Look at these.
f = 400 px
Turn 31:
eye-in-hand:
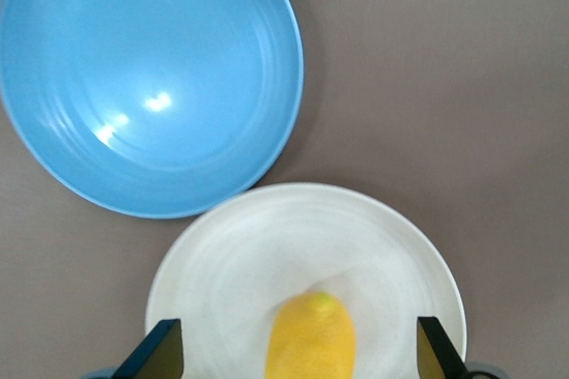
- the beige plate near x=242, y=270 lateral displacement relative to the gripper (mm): left by 49
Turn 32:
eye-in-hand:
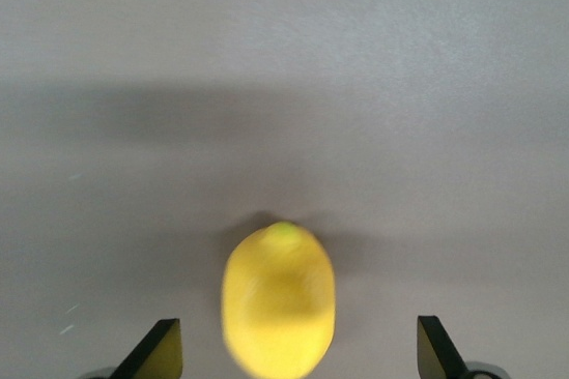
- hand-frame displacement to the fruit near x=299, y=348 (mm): left by 3, down by 32, forward by 37
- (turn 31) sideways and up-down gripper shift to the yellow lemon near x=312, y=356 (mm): right by 3, down by 54
